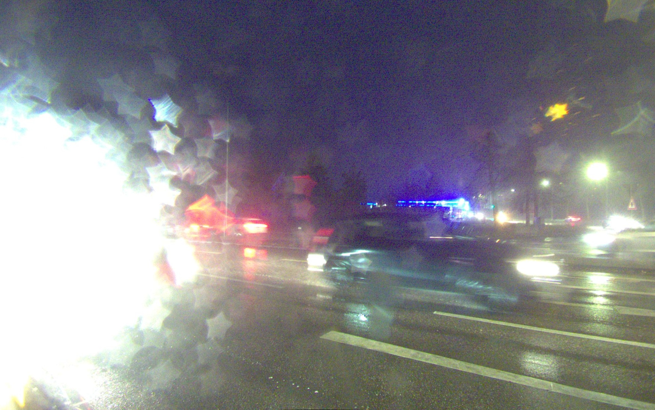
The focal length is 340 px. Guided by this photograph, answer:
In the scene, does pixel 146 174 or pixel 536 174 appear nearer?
pixel 536 174

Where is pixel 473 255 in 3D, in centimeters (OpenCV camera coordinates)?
(227, 75, 512)

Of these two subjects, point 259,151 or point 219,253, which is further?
point 259,151

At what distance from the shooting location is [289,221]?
122 feet

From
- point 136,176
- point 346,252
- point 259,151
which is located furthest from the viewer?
point 136,176

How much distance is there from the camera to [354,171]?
1643 inches

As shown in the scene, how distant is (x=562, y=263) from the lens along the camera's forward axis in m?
9.45

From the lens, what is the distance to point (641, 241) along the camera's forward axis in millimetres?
12425

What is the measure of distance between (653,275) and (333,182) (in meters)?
29.9

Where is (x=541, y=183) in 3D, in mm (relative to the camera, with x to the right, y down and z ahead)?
(21608, -1980, 33569)

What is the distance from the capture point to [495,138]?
30.7 meters

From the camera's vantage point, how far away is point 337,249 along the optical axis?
633 centimetres

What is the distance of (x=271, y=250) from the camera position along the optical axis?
1533 cm

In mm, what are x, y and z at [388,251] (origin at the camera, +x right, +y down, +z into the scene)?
(1119, 797, 5804)

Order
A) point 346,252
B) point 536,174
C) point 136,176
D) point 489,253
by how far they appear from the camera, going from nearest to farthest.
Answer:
point 489,253
point 346,252
point 536,174
point 136,176

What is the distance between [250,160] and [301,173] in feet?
31.0

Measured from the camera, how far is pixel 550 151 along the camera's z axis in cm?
3324

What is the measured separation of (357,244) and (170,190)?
167ft

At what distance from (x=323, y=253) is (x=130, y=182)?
59472 mm

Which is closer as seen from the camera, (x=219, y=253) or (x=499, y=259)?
(x=499, y=259)

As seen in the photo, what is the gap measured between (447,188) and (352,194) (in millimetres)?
28072

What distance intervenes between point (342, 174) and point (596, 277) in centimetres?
3456

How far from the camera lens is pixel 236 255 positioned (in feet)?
77.1
